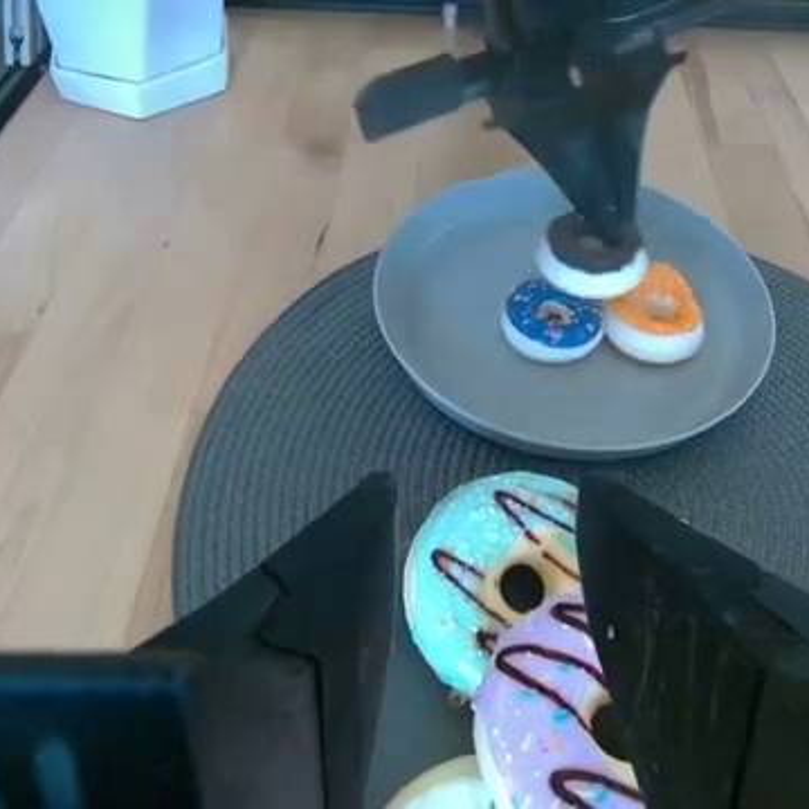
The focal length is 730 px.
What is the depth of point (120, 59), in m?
0.466
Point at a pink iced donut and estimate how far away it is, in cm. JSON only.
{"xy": [544, 722], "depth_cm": 19.3}
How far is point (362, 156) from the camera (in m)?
0.464
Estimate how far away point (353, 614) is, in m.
0.073
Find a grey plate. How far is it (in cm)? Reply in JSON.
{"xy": [605, 407], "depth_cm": 33.4}
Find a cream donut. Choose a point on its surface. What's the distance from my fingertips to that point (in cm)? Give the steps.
Where the fingertips would meet: at (493, 530), depth ≈ 10.9 cm
Cream donut: at (495, 542), depth ≈ 24.8 cm
Ahead = object depth − fingertip depth = 24.8 − 10.9 = 13.9 cm
Right of the fingertips ≈ 1.4 cm
Down from the fingertips ≈ 2.8 cm
Distance = √(ahead² + right² + down²) = √(13.9² + 1.4² + 2.8²) = 14.2 cm
